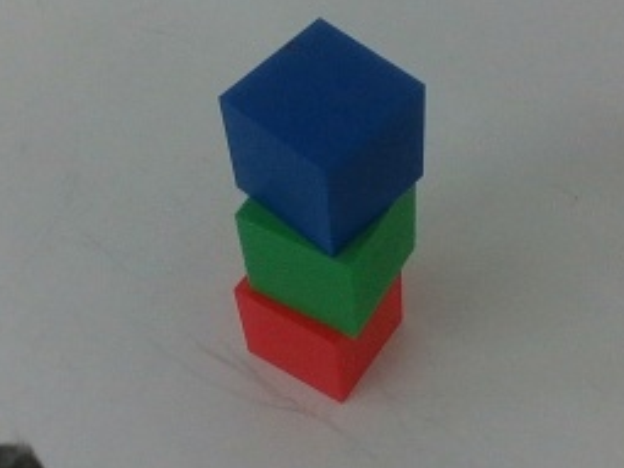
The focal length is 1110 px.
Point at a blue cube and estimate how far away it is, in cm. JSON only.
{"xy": [324, 111], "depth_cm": 36.5}
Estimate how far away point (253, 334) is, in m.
0.476
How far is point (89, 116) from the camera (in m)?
0.567
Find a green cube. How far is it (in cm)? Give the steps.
Pixel: (314, 283)
Edge pixels: (249, 270), (405, 260)
Span in pixels = sqrt((405 - 249)**2 + (270 - 260)**2) = 156 px
True span ~ 6.2 cm
Depth = focal length * true span / span in pixels = 1110 * 6.2 / 156 = 44.1 cm
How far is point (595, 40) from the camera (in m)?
0.581
